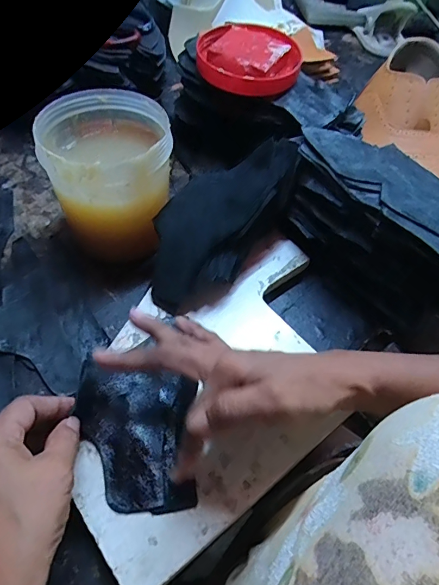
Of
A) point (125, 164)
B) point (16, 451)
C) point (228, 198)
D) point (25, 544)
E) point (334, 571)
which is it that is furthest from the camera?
point (228, 198)

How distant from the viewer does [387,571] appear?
14.9 cm

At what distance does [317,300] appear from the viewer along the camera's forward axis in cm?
42.5

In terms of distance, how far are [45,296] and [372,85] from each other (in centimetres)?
51.8

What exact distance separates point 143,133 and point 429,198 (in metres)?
0.28

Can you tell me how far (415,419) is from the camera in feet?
0.64

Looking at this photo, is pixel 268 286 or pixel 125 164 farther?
pixel 268 286

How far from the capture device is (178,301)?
36.8 centimetres

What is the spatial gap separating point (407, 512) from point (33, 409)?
223 mm

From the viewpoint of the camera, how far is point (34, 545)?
0.21m

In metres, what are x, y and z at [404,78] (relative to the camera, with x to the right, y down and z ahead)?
(0.247, -0.285, 0.548)

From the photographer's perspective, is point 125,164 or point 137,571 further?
point 125,164

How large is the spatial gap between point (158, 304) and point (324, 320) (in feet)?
0.54

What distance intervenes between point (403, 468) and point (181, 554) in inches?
6.66

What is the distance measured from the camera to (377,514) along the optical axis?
0.17 m

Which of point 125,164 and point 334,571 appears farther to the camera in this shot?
point 125,164

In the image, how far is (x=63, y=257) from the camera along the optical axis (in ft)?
1.42

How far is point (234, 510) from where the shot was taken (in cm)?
28.5

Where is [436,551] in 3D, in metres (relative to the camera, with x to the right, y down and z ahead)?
(0.076, 0.091, 0.144)

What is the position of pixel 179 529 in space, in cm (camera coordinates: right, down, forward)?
(-2.7, 15.9, 27.5)

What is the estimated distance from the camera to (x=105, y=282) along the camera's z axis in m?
0.42

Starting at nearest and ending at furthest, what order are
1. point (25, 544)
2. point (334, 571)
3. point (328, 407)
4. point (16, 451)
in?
point (334, 571)
point (25, 544)
point (16, 451)
point (328, 407)

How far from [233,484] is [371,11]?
0.84 meters
